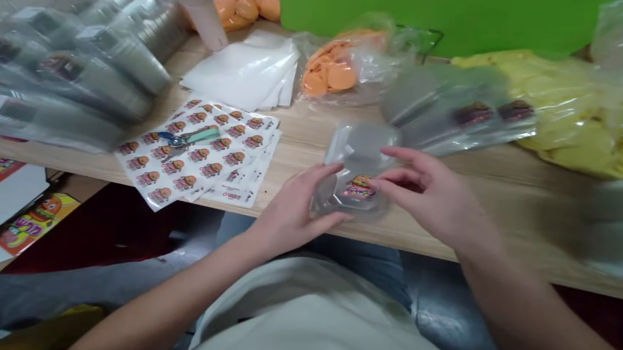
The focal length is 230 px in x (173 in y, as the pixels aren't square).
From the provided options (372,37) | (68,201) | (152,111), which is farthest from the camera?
(68,201)

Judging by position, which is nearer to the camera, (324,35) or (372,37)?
(372,37)

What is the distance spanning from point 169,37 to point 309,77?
13.52 inches

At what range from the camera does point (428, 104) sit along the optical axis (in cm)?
36.8

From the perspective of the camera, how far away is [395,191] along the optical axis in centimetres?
24.3

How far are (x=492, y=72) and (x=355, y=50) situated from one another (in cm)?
22.8

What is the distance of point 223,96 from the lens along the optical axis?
438mm

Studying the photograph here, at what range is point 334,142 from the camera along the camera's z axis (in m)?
0.321

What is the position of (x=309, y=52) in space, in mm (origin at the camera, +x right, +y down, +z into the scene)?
(-4, -343, 444)

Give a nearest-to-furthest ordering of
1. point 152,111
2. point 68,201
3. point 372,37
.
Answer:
point 372,37 → point 152,111 → point 68,201

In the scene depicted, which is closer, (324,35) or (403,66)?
(403,66)

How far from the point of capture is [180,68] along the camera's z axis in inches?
18.10

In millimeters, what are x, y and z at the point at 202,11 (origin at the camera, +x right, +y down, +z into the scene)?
(-211, -425, 372)

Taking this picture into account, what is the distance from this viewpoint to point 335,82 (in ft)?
1.360

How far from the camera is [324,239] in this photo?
484mm

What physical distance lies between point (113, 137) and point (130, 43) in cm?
22.2

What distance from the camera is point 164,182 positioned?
0.378 meters

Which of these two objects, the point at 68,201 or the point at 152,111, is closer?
the point at 152,111

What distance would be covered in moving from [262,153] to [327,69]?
0.239 meters

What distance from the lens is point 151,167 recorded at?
0.384m

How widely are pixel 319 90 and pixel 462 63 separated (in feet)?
1.037

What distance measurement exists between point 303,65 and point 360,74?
0.141 metres

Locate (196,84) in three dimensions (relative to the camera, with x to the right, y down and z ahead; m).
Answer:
(-0.248, -0.258, 0.441)
